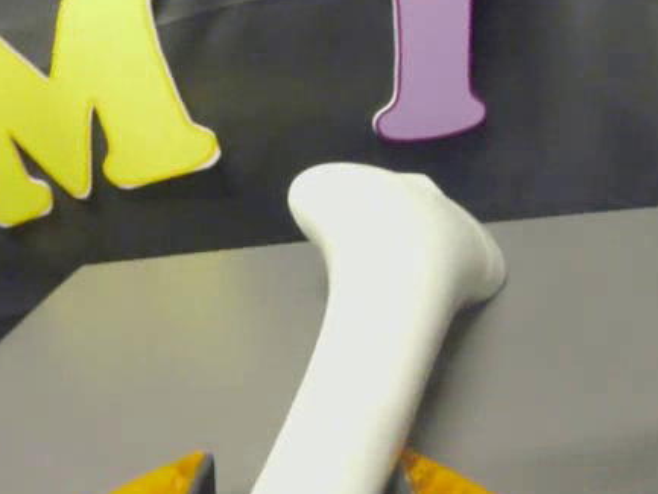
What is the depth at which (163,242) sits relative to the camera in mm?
598

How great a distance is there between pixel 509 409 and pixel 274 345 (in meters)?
0.114

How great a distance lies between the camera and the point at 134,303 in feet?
0.982

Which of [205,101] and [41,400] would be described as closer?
[41,400]

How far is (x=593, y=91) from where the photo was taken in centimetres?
50.0

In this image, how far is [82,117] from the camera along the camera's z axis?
0.518 meters

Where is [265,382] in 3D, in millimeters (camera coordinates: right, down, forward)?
(-27, 66, 200)

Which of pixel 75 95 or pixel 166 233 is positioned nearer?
pixel 75 95

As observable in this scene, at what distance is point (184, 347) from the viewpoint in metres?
0.238

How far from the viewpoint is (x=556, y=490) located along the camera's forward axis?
4.69 inches

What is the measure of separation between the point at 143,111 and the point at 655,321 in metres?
0.542

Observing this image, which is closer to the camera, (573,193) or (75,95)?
(75,95)

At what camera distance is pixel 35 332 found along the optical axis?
0.287 m

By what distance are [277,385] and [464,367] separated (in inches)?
3.06

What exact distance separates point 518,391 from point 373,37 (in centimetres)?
47.2

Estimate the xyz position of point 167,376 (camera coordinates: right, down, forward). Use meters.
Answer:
(-0.076, 0.070, 0.216)

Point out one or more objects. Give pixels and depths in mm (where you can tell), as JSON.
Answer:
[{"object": "plain grey desk", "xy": [655, 380], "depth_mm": 149}, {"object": "white garment steamer", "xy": [366, 351]}]

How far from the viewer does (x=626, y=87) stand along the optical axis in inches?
19.06
